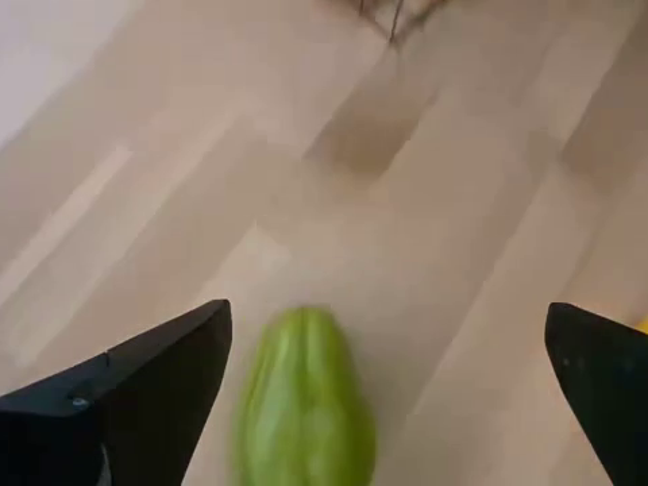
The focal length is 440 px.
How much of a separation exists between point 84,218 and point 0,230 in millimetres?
43

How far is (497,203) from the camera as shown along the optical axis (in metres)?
0.29

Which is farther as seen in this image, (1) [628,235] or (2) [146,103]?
(1) [628,235]

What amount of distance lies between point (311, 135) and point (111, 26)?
140mm

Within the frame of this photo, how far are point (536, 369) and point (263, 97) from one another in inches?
9.64

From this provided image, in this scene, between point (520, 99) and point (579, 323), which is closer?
point (579, 323)

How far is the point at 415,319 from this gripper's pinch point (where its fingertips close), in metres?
0.17

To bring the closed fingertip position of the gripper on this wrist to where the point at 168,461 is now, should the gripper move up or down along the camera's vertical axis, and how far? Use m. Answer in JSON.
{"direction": "down", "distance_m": 0.021}

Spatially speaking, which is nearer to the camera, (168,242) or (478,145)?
(168,242)

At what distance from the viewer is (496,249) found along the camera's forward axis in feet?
0.93

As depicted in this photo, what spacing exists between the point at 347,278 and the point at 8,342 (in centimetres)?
18.6

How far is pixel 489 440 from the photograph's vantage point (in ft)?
0.85

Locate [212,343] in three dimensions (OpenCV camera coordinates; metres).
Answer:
(-0.025, 0.023, 0.100)

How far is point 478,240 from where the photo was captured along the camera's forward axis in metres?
0.28

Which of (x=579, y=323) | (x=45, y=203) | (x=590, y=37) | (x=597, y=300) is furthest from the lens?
(x=590, y=37)

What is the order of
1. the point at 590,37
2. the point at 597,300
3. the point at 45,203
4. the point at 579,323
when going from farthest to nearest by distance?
1. the point at 590,37
2. the point at 597,300
3. the point at 45,203
4. the point at 579,323

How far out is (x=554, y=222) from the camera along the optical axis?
0.29 m

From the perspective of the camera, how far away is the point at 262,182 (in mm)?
269

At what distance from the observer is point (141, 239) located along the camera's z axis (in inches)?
9.93

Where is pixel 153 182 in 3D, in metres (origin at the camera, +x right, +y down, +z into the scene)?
(-0.100, -0.035, 0.259)

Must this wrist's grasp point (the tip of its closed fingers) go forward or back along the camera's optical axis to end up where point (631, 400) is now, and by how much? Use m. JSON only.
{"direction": "back", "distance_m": 0.036}

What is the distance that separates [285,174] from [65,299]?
0.465 ft

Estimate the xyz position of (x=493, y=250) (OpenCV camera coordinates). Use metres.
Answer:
(0.111, 0.005, 0.283)

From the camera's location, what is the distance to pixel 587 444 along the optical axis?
81 millimetres

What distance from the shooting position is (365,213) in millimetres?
275

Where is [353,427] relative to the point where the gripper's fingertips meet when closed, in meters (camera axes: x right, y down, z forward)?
(0.001, 0.066, 0.094)

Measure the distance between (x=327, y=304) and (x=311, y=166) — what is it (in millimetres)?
86
